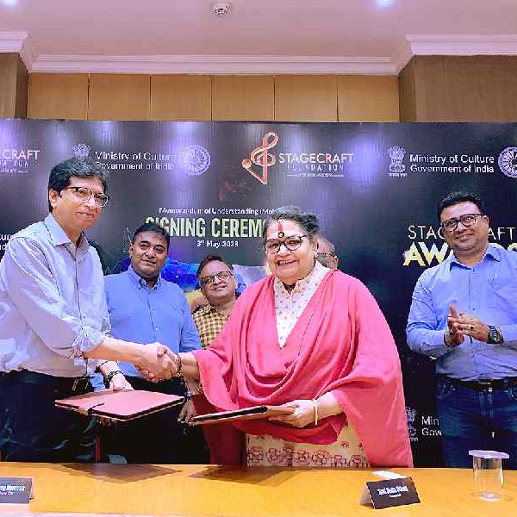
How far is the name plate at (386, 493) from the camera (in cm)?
165.2
